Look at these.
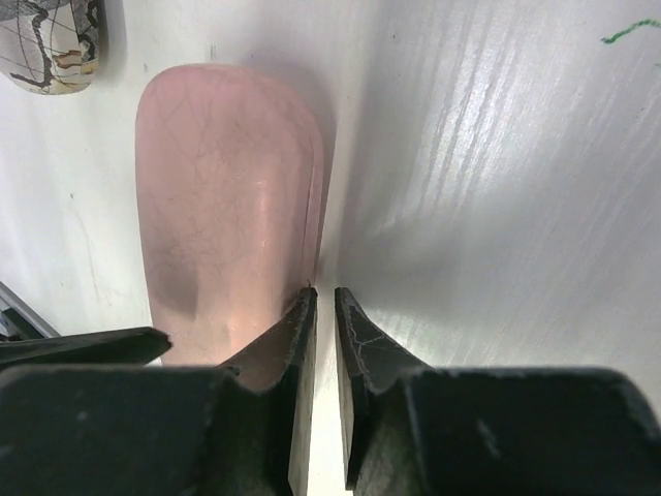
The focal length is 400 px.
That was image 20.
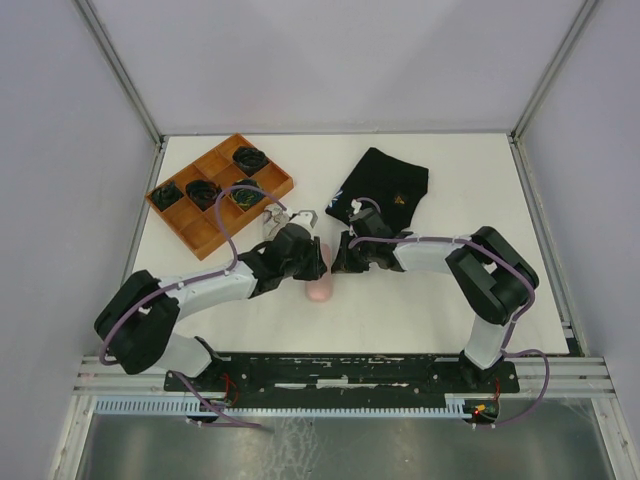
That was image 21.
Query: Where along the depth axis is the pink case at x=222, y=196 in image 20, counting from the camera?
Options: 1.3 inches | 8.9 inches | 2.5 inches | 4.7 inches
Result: 4.7 inches
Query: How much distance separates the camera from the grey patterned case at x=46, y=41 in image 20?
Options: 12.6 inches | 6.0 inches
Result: 6.0 inches
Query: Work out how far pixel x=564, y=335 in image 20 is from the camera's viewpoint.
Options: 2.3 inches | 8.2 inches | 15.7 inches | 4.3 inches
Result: 4.3 inches
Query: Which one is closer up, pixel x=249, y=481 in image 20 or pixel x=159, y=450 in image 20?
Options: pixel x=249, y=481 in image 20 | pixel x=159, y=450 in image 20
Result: pixel x=159, y=450 in image 20
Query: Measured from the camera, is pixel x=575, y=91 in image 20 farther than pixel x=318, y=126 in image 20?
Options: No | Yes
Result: No
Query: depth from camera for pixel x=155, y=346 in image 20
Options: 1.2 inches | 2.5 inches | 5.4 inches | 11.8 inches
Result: 5.4 inches
